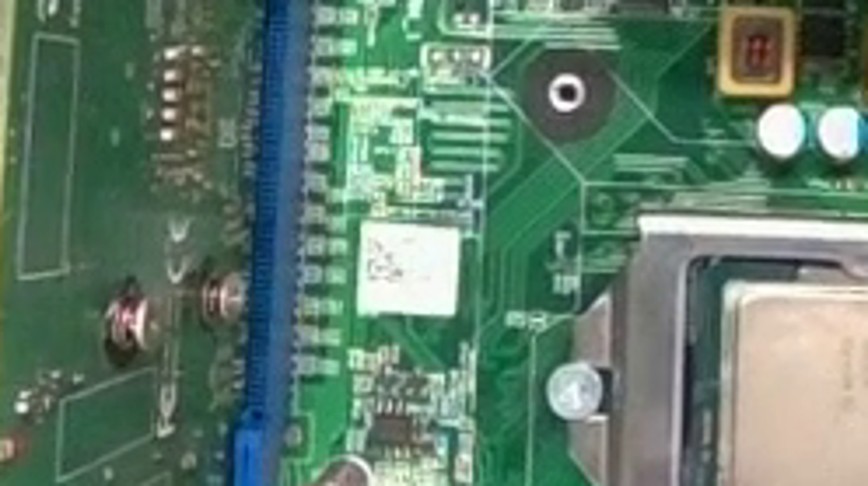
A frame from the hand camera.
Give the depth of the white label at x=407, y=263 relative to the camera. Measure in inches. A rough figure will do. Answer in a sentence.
The white label at x=407, y=263 has a depth from the camera of 7 in.
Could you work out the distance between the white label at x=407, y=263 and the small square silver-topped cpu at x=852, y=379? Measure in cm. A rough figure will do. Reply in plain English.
Straight-line distance, the white label at x=407, y=263 to the small square silver-topped cpu at x=852, y=379: 6 cm.
